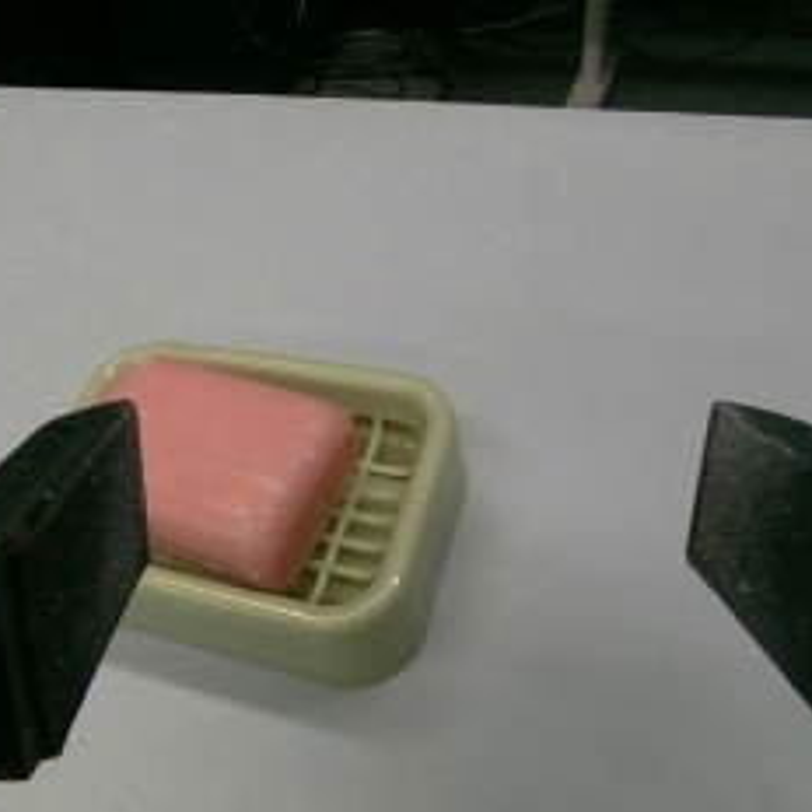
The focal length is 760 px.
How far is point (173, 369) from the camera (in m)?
0.227
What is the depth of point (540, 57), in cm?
162.9
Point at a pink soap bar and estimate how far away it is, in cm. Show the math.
Location: (246, 442)
Opposite edges: (192, 563), (243, 380)
Size in the image = sqrt((243 - 192)^2 + (563 - 380)^2) = 190 px
True size: about 5.3 cm
Distance from the camera = focal length * true size / size in the image = 760 * 5.3 / 190 = 21.2 cm
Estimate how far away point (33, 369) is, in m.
0.307
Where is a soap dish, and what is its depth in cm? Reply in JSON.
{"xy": [334, 631], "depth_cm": 18.3}
